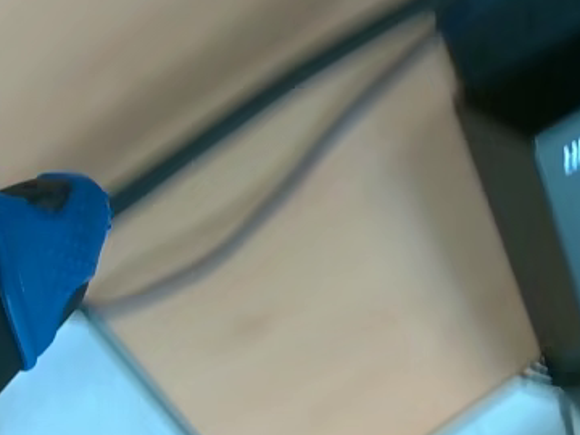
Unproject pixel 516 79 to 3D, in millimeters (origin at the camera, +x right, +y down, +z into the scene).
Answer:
(126, -77, 346)

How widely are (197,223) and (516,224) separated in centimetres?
17.8

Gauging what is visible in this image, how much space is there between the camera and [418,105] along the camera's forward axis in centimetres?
34.9

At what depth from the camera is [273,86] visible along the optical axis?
0.974 ft

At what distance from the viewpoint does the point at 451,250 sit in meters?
0.40

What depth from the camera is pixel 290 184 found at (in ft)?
1.14

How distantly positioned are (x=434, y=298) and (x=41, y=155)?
0.821ft

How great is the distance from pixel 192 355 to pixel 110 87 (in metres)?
0.16

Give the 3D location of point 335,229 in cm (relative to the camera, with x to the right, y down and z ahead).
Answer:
(2.7, 0.7, 36.8)

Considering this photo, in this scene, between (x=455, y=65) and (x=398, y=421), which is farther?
(x=398, y=421)

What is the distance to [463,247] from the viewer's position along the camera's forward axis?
398 mm

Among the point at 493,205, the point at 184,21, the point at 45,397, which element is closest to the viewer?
the point at 184,21

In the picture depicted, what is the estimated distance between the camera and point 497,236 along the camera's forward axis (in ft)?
1.31

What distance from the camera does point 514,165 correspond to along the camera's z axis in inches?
12.45

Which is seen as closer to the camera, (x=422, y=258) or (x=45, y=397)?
(x=422, y=258)

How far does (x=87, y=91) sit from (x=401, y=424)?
1.003 feet

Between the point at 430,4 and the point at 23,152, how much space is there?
0.671 feet

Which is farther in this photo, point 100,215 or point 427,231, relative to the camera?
point 427,231

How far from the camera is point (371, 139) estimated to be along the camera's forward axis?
0.35 m

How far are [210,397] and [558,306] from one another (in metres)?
0.21

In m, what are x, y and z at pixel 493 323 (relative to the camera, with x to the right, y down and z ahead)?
(0.138, 0.071, 0.431)

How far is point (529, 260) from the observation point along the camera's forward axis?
367 millimetres

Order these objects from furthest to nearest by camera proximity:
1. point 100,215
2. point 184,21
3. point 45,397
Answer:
point 45,397, point 184,21, point 100,215
